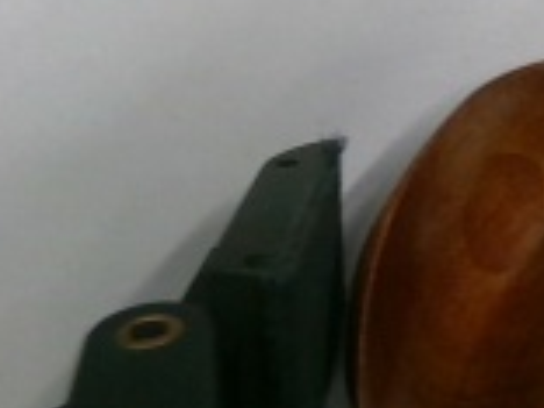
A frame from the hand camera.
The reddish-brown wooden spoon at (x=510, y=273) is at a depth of 9 cm.
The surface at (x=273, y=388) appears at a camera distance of 7 cm.
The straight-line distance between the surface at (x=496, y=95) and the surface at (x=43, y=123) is 7 cm.
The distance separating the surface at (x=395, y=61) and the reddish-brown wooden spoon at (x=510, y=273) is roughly 5 cm.
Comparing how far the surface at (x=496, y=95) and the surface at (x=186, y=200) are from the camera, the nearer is the surface at (x=496, y=95).
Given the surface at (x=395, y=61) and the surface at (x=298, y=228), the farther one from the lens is the surface at (x=395, y=61).
